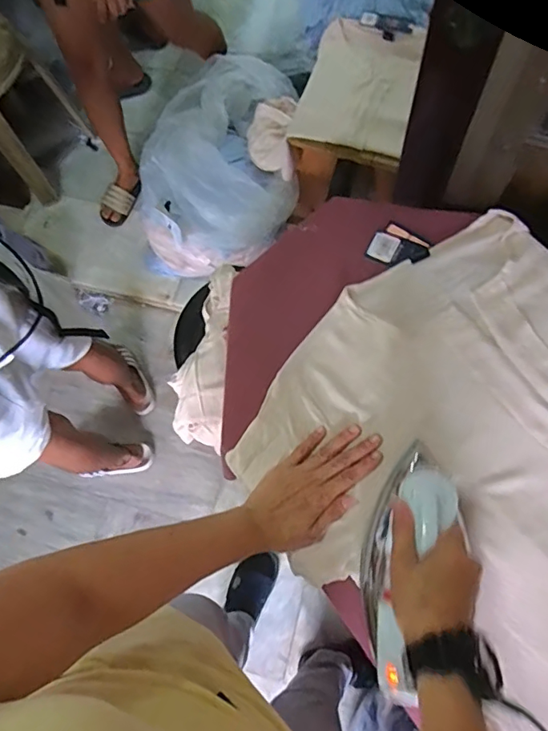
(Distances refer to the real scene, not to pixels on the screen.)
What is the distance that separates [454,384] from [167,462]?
3.370 feet

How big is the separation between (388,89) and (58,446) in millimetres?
1018

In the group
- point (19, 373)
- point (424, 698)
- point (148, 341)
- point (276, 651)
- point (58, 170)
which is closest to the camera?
point (424, 698)

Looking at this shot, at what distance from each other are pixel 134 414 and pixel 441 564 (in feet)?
4.001

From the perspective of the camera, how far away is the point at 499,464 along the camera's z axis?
0.551 meters

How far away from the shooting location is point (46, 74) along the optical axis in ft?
5.059

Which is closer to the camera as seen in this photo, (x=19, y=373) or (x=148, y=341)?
(x=19, y=373)

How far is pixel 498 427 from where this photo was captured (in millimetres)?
559

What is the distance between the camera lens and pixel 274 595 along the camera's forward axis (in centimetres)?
128.4

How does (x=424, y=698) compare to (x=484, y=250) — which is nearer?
(x=424, y=698)

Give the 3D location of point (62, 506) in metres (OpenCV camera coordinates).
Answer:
(-0.620, 0.413, 1.459)

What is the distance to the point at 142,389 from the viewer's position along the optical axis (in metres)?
1.487

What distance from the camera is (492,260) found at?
604 mm

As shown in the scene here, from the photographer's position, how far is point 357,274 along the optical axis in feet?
2.087

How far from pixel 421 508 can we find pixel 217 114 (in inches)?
45.97

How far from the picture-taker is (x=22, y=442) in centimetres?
80.6

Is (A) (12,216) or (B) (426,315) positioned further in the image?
(A) (12,216)

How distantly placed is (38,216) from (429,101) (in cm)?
136.7

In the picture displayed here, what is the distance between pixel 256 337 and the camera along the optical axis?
2.076 feet

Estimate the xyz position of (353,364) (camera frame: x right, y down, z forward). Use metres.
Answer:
(0.098, -0.001, 0.610)

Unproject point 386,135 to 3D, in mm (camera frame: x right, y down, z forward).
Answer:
(236, -480, 1040)

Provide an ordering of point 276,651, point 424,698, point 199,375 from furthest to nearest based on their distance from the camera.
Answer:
1. point 276,651
2. point 199,375
3. point 424,698

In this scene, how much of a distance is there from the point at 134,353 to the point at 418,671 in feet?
4.359
